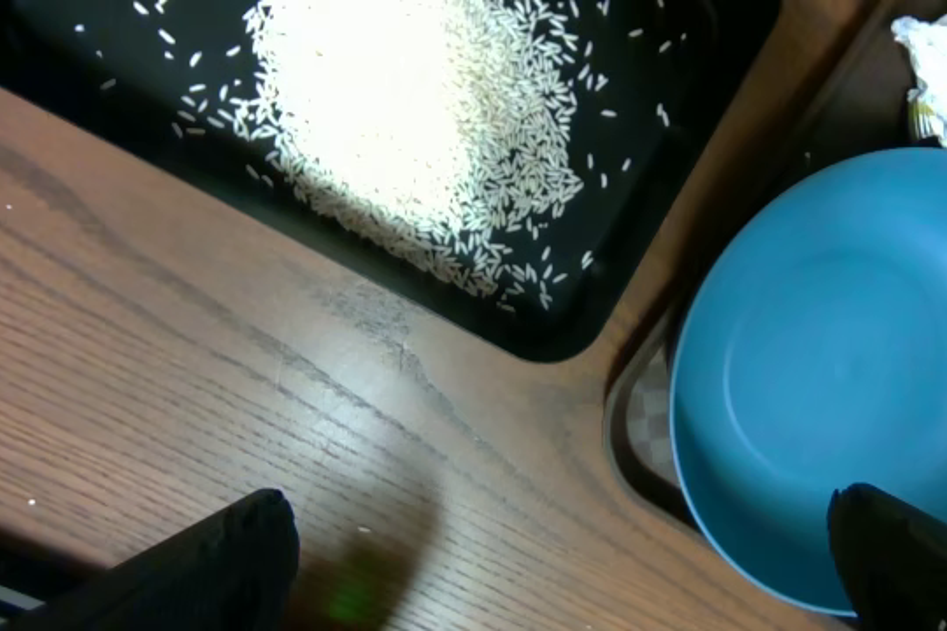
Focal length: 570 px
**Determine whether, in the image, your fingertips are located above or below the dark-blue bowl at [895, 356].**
below

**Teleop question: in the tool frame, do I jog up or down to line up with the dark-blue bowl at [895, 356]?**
down

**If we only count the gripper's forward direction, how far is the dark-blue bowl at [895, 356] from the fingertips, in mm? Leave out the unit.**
177

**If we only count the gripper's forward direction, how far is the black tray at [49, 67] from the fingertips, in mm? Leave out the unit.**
171

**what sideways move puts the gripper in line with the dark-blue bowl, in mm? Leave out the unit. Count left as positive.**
-170

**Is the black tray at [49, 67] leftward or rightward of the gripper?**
left

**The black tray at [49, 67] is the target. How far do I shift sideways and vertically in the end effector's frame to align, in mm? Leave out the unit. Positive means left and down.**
199, -63

